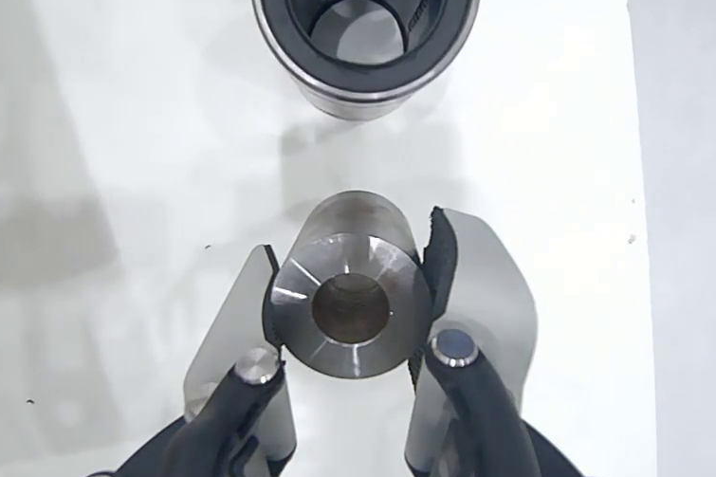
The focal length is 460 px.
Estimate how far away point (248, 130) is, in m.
0.171
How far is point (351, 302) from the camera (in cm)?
10.5
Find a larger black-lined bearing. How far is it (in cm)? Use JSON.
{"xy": [365, 23], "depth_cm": 16.3}
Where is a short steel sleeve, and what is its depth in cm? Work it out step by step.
Location: (347, 312)
Edge pixels: (272, 310), (418, 265)
Size in the image = √((418 − 272)² + (310 − 265)²) = 153 px
Actual size ≈ 3.4 cm
Distance = focal length × actual size / size in the image = 460 × 3.4 / 153 = 10.2 cm
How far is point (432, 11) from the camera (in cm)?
10.7
